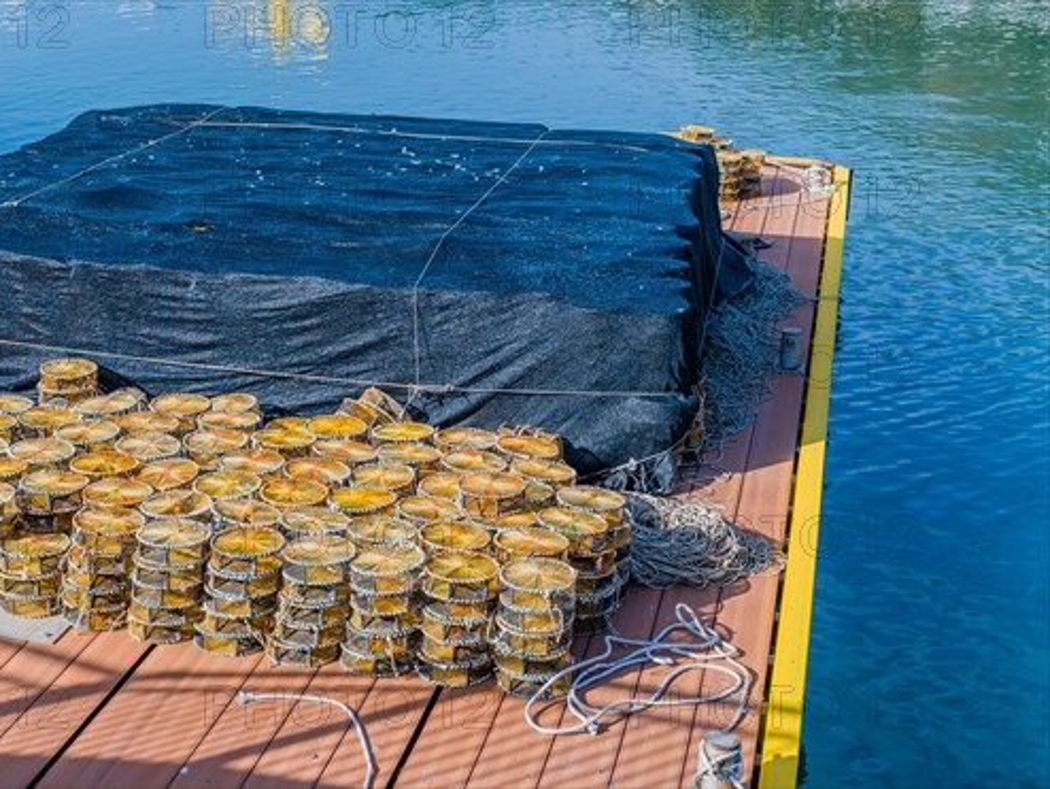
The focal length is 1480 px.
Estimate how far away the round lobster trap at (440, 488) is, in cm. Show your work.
Edges: (417, 486), (458, 486)
Physical span: about 29.9 cm
Span in the image = 458 - 417 = 41 px
Depth = focal length * physical span / span in the image = 1480 * 29.9 / 41 = 1079.3 cm
